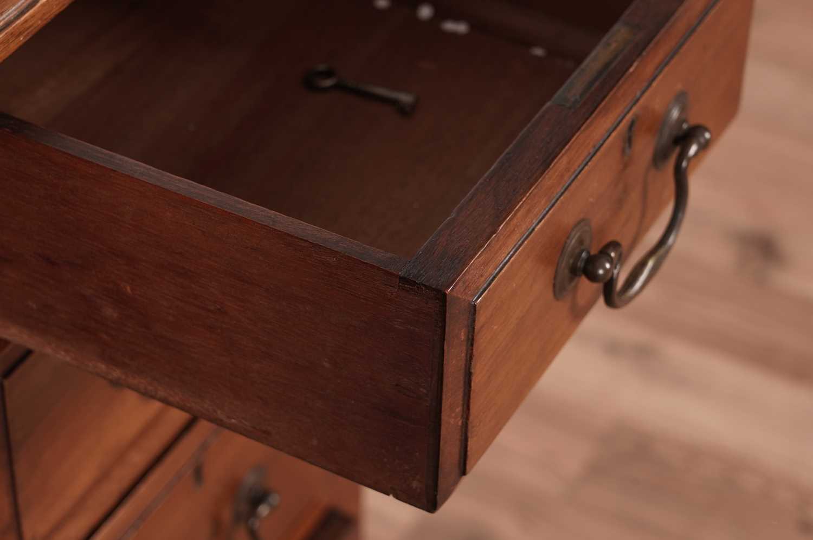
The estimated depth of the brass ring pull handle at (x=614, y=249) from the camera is 29 inches.
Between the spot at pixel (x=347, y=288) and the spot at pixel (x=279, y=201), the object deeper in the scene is the spot at pixel (x=279, y=201).
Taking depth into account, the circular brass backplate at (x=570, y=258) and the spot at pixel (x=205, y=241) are 5 inches apart.
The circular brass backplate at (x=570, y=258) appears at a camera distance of 29 inches.
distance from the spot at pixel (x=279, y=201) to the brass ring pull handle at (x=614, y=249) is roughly 6 inches
